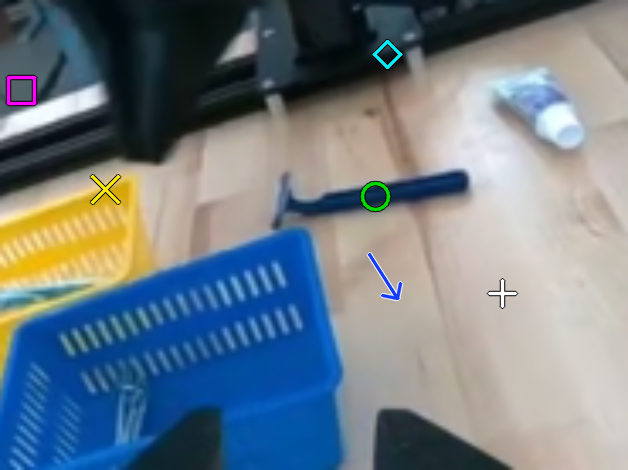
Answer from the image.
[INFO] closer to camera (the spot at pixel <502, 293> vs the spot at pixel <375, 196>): spot at pixel <502, 293>
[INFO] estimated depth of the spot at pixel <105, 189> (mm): 497
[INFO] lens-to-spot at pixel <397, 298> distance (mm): 418
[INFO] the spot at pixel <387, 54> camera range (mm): 623
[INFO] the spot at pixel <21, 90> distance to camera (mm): 3354
